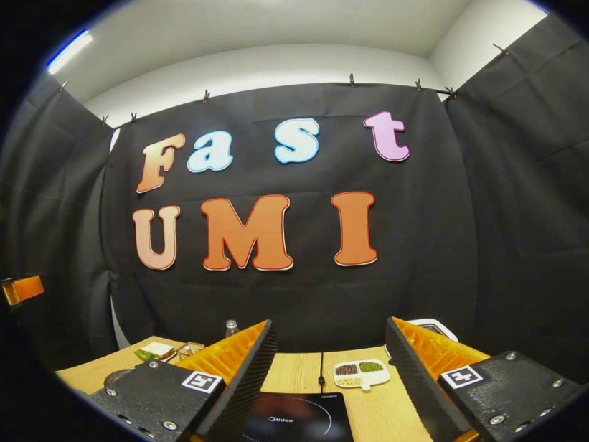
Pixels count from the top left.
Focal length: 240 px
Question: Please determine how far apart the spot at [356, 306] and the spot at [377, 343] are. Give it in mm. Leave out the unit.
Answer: 240

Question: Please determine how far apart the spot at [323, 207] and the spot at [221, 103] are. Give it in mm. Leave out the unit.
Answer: 854

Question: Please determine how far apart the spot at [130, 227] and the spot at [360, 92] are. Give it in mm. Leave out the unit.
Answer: 1427

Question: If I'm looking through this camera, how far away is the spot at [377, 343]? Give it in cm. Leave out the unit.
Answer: 82

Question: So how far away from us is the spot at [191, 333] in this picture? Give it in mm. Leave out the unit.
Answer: 915

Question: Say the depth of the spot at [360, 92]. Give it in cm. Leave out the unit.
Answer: 99

